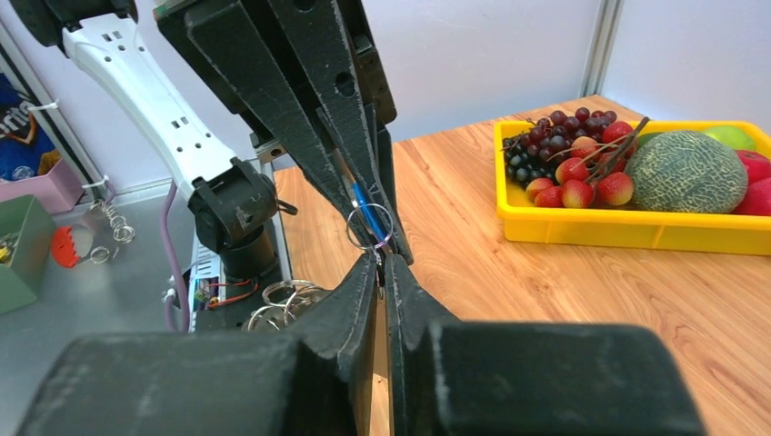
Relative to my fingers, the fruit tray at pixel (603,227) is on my right.
